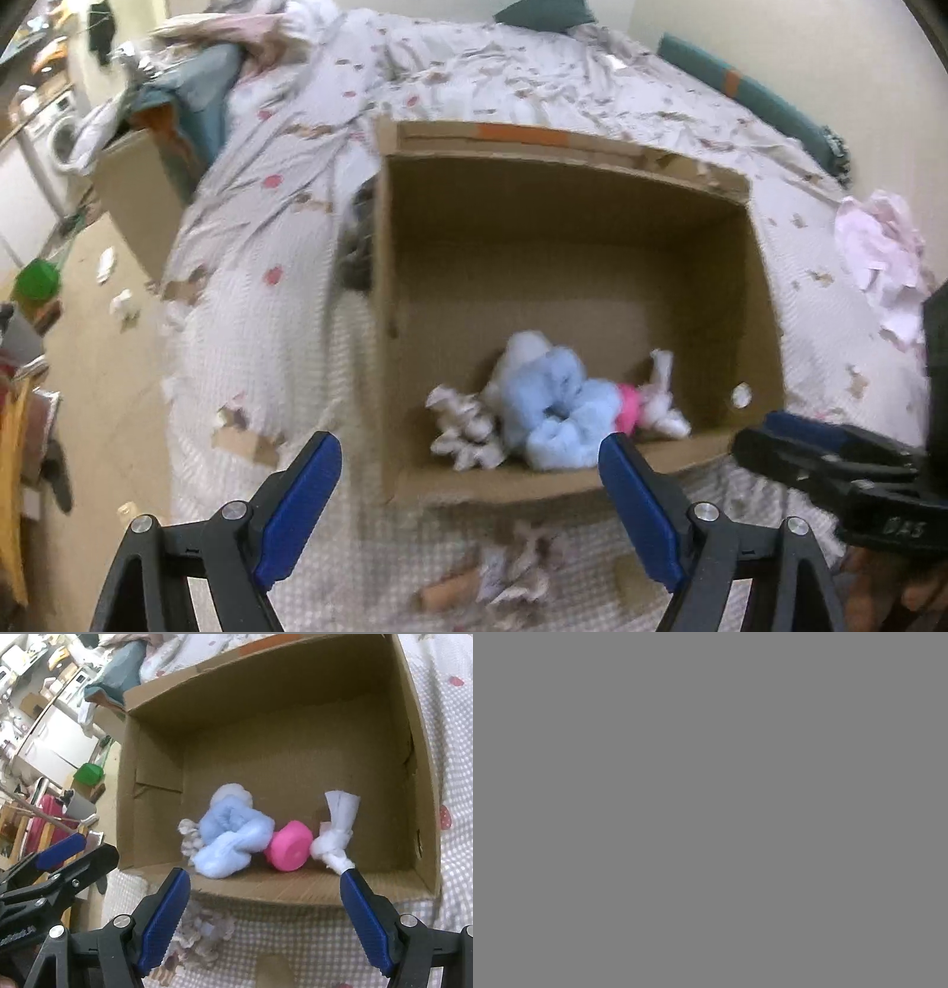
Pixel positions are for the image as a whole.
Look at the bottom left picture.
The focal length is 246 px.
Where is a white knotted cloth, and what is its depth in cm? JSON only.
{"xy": [336, 832], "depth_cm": 20.8}
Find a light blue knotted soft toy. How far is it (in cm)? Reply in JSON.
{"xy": [229, 835], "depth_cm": 20.5}
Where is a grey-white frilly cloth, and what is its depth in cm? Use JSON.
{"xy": [189, 838], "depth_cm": 27.1}
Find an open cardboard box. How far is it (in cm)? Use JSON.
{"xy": [424, 780], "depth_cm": 12.9}
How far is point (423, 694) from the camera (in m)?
0.233
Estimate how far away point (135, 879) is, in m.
0.314
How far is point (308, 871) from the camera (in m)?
0.220
